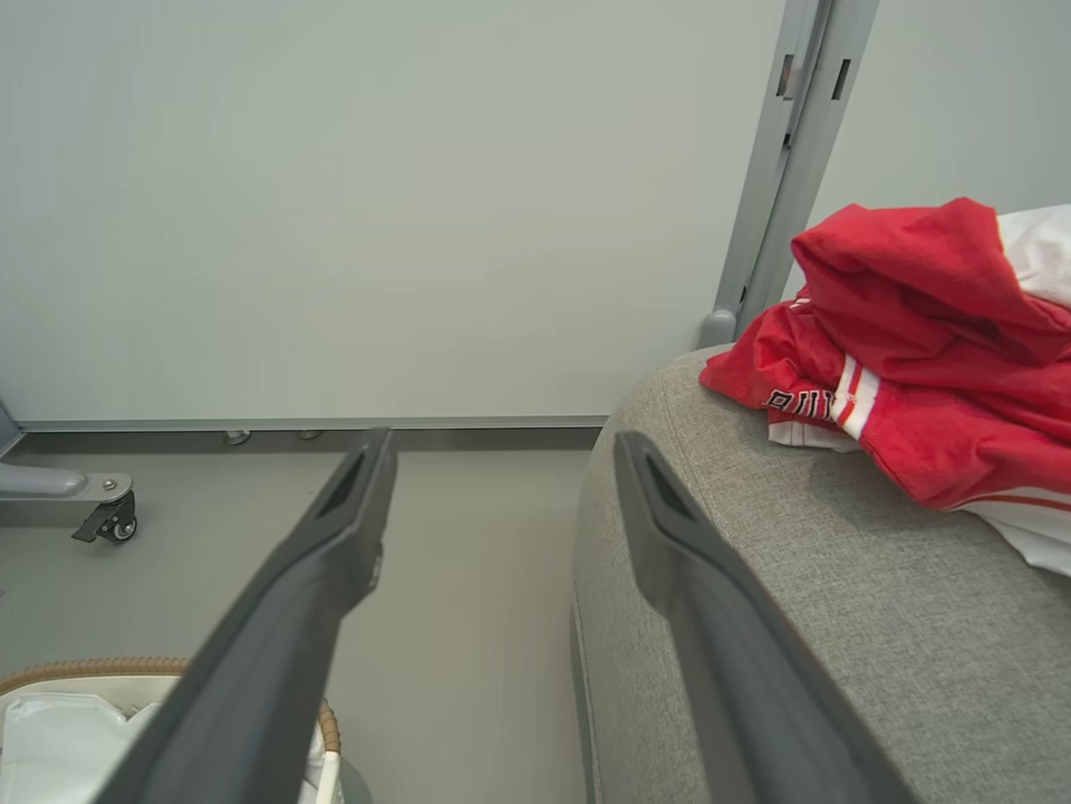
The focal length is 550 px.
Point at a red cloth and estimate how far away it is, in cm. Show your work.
Pixel: (1007, 392)
Endpoints: (923, 504), (1020, 284)
Span in pixels = sqrt((1020 - 923)^2 + (504 - 284)^2) = 240 px
Actual span ≈ 9.0 cm
Distance from the camera = focal length * actual span / span in pixels = 550 * 9.0 / 240 = 20.6 cm
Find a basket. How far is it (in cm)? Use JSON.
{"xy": [131, 682], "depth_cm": 41.0}
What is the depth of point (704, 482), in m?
0.299
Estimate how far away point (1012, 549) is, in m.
0.220
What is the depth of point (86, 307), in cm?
65.8
